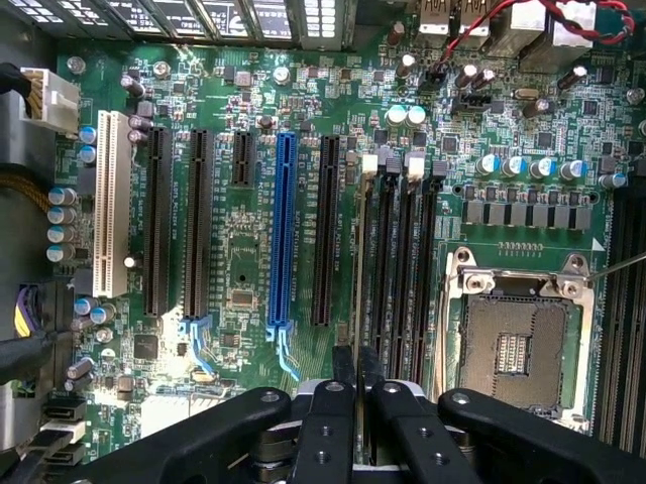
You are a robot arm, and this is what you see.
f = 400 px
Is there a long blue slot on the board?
Yes, there is.

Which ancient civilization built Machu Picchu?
The Inca

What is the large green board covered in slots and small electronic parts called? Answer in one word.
Motherboard

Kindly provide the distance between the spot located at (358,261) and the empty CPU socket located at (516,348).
The direct distance between the spot located at (358,261) and the empty CPU socket located at (516,348) works out to 89 millimetres.

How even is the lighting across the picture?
The lighting is uneven, with bright glare on some parts and dark shadows on others.

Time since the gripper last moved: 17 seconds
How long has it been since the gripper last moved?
It has been 17 seconds since the gripper last moved.

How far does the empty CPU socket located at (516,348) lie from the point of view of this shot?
Measured from the camera, the empty CPU socket located at (516,348) is 194 millimetres away.

